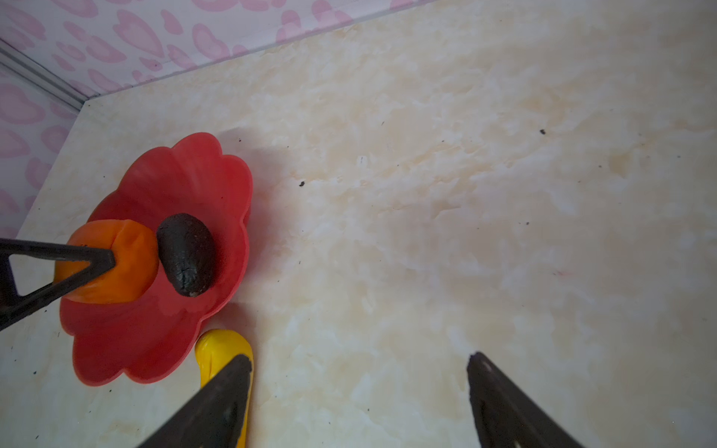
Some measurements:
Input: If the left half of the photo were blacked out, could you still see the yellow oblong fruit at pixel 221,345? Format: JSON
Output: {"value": "no"}
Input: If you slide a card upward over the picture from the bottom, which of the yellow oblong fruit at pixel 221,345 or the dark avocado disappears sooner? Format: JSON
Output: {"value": "the yellow oblong fruit"}
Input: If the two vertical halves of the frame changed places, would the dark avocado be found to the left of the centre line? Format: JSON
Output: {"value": "no"}
